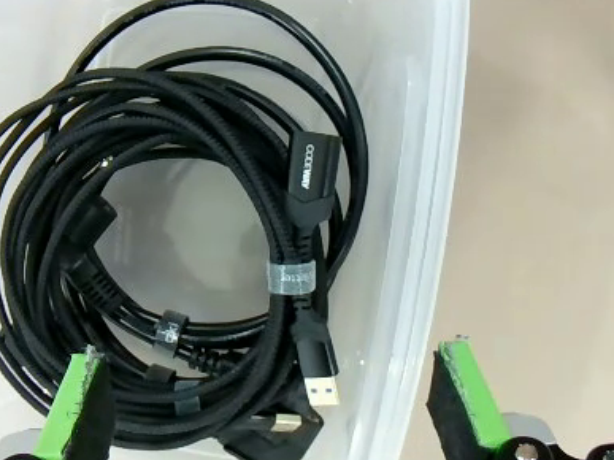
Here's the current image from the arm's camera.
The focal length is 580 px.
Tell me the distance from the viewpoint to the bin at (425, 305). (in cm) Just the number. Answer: 18.6
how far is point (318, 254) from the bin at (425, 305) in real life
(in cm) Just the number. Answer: 5.9
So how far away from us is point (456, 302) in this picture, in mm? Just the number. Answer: 297
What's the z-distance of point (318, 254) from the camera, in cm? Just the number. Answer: 23.1
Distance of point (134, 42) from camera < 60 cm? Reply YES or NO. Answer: YES
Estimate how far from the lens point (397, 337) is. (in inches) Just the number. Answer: 7.4
